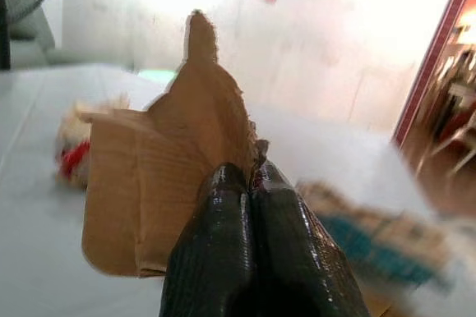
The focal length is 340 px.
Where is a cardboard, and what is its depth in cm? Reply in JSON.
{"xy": [153, 155], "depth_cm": 13.2}
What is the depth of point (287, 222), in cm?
6.5
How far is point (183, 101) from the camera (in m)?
0.14
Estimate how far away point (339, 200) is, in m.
0.28
